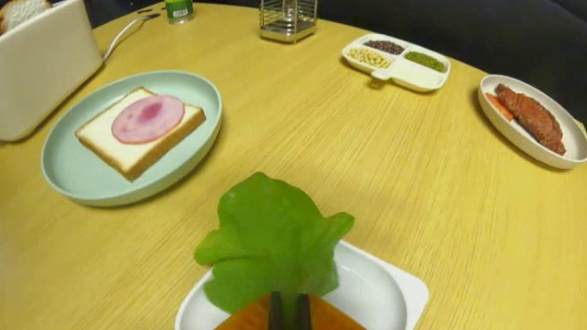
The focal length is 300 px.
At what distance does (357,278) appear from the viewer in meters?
0.189

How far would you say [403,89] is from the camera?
1.226 feet

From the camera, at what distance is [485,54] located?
480 mm

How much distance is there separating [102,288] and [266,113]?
26.0cm

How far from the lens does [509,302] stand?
6.62 inches

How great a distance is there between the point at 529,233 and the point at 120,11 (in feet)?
4.259

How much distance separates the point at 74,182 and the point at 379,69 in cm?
39.5

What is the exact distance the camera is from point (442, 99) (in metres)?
0.361

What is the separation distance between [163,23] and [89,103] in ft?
1.322

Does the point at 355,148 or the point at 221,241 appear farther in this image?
the point at 355,148

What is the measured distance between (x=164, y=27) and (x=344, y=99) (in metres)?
0.477

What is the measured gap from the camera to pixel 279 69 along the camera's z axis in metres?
0.412

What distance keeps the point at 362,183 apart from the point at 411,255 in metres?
0.085

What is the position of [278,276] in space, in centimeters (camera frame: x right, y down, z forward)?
(-0.9, 7.2, 15.8)

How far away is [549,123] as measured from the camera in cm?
30.0

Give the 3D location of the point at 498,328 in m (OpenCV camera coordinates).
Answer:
(0.155, 0.138, 0.154)

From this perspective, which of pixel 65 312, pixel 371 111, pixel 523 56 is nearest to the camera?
pixel 65 312

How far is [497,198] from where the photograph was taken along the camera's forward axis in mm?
243

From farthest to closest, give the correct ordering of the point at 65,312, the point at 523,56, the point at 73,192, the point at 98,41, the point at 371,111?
the point at 98,41 → the point at 523,56 → the point at 371,111 → the point at 73,192 → the point at 65,312

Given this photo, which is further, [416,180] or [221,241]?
[416,180]

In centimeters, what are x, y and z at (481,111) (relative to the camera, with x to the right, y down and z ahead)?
(25.1, -8.6, 34.5)

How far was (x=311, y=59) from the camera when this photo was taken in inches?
17.10
